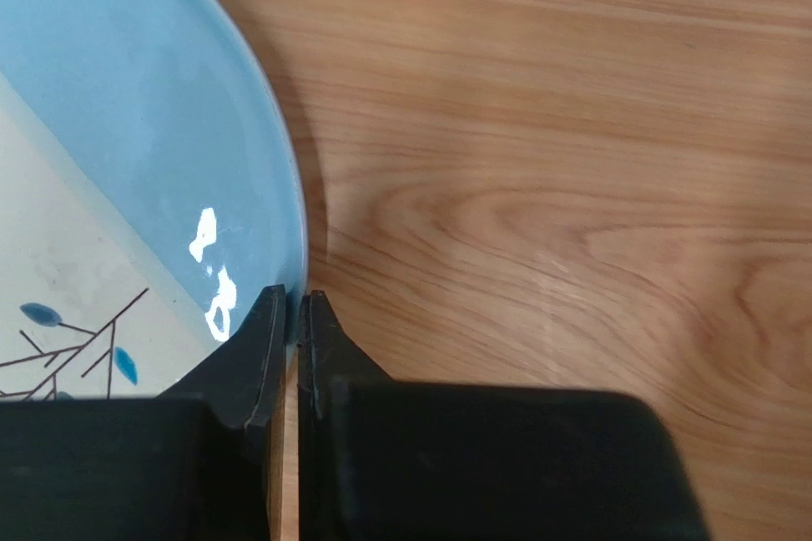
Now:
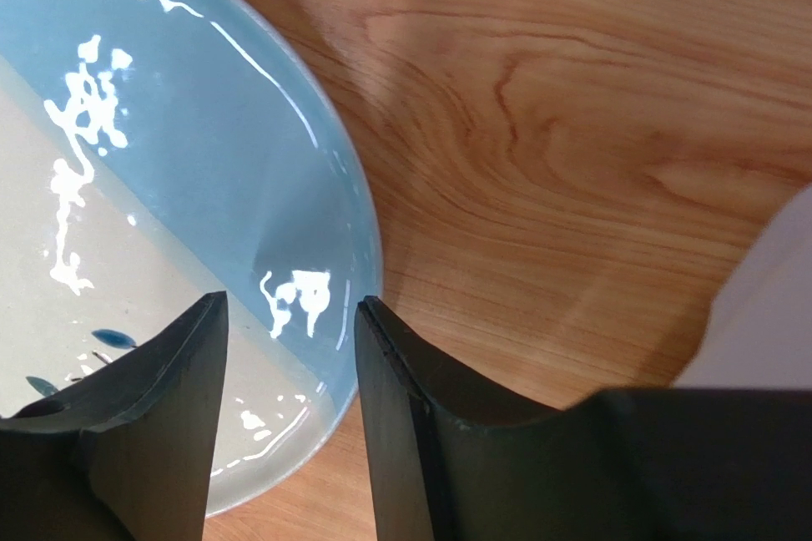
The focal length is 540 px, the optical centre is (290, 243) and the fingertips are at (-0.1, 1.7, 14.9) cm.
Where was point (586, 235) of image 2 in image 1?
out of view
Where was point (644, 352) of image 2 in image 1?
out of view
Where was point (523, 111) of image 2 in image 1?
[770, 314]
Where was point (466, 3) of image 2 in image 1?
[695, 215]
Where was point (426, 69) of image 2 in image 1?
[656, 280]
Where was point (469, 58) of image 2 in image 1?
[702, 267]
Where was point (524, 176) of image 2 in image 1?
[781, 381]
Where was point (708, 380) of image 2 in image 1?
out of view
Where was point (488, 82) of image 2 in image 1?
[726, 288]
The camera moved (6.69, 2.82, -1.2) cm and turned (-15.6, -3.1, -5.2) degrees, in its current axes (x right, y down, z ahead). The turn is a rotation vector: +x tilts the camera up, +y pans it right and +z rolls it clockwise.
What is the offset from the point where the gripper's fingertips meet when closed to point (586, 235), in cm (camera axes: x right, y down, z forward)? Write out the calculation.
In image 1: out of view, so can't triangulate
Depth by eye: about 14.9 cm
Right of the camera = (x - centre x) * depth / focal length = (586 - 290) * 14.9 / 540 = 8.2 cm
Down from the camera = (y - centre y) * depth / focal length = (235 - 243) * 14.9 / 540 = -0.2 cm
From the fingertips = (right, down, depth) - fingertips = (8.2, -0.2, 14.9) - (-0.1, 1.7, 14.9) = (8.3, -1.9, 0.0) cm
Would the fingertips close on that exact spot? no
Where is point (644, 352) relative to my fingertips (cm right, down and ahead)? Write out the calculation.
In image 1: out of view, so can't triangulate
Depth by eye: about 15.7 cm
Right of the camera = (x - centre x) * depth / focal length = (644 - 290) * 15.7 / 540 = 10.3 cm
Down from the camera = (y - centre y) * depth / focal length = (352 - 243) * 15.7 / 540 = 3.2 cm
From the fingertips = (right, down, depth) - fingertips = (10.3, 3.2, 15.7) - (-0.1, 1.7, 14.9) = (10.4, 1.5, 0.8) cm
Would the fingertips close on that exact spot? no
